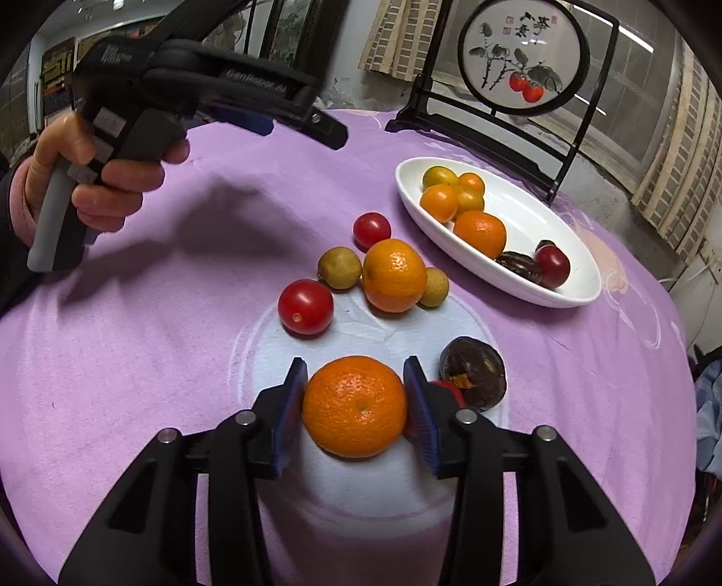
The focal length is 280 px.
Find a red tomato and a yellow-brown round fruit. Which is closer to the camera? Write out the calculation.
Red tomato: at (304, 302), depth ≈ 13.8 cm
Yellow-brown round fruit: at (339, 265), depth ≈ 16.7 cm
Comparison: 13.8 < 16.7
Closer to the camera: red tomato
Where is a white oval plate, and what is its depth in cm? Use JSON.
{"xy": [530, 222], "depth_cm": 31.1}
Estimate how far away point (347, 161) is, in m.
0.322
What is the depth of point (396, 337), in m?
0.164
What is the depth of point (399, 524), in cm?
9.1
